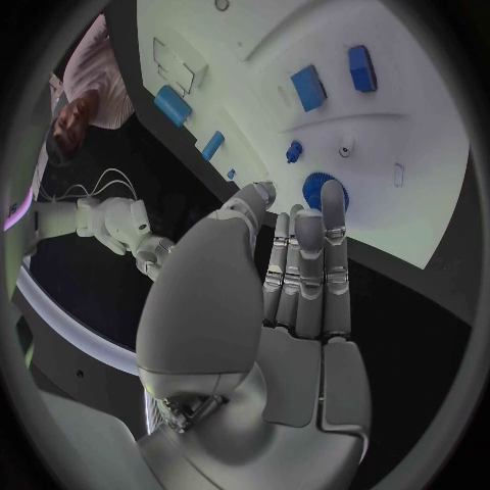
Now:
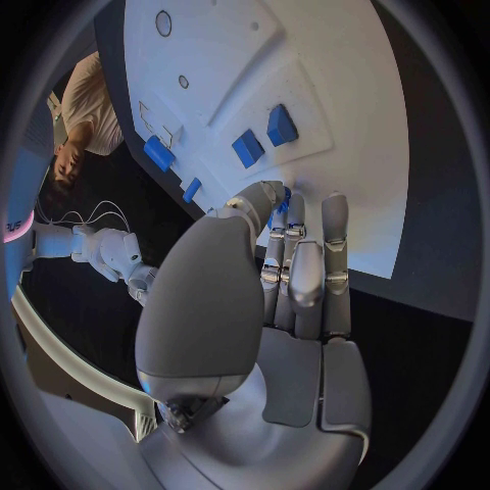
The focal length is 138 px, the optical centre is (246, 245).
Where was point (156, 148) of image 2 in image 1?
[169, 99]
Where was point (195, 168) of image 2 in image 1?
[217, 120]
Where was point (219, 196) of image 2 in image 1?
[245, 155]
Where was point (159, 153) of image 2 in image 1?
[173, 105]
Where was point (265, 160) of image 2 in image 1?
[324, 110]
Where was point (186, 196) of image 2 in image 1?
[204, 154]
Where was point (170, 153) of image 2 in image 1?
[186, 105]
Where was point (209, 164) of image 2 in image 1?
[238, 114]
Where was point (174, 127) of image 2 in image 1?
[196, 65]
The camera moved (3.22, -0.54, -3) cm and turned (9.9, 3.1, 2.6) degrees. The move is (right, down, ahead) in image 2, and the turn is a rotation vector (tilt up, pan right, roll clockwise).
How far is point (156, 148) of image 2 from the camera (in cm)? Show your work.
Same point in image 1: (169, 99)
Lens distortion: too large to triangulate
Estimated depth ≈ 20.5 cm
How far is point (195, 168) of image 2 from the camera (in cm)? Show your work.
Same point in image 1: (217, 120)
Lens distortion: too large to triangulate
Estimated depth ≈ 22.0 cm
